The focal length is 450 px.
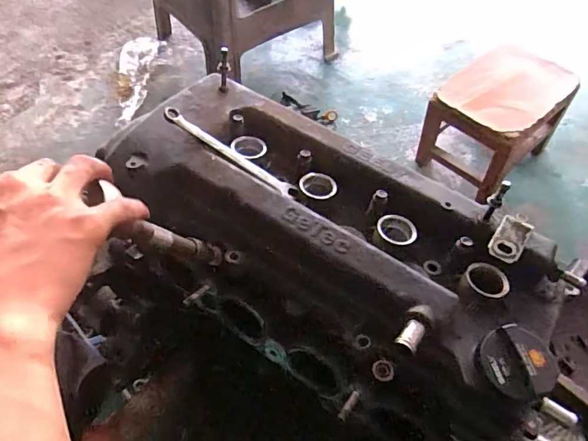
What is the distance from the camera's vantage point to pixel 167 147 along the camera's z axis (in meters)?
0.461

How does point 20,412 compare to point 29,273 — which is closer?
point 20,412

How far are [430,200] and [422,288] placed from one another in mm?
100

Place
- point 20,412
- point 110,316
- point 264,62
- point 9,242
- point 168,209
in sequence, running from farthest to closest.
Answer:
point 264,62 > point 110,316 > point 168,209 > point 9,242 > point 20,412

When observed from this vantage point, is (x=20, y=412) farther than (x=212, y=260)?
No

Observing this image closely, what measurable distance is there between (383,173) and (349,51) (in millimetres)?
1263

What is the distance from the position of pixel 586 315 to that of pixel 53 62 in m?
1.721

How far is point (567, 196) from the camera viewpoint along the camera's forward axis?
121.2cm

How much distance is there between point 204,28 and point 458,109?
767mm

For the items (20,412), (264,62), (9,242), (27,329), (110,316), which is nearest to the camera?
(20,412)

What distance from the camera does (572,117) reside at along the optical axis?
1382 millimetres

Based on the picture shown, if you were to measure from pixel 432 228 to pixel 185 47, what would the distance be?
1399 millimetres

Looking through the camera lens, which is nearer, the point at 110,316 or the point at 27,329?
the point at 27,329

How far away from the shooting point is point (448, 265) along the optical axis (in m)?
0.416

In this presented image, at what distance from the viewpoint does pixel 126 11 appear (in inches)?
65.47

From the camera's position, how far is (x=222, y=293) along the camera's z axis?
1.513 feet

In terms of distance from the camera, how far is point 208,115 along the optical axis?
48.7 cm

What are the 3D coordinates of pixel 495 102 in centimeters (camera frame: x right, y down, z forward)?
(47.9, -28.0, 107.3)

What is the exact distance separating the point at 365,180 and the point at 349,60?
49.31 inches

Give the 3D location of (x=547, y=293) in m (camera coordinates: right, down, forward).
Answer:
(0.231, 0.067, 0.412)

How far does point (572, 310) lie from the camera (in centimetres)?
100.3

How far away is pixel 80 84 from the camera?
147.6cm

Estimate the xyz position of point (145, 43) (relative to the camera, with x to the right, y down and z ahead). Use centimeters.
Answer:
(-50.3, -59.9, 153.4)
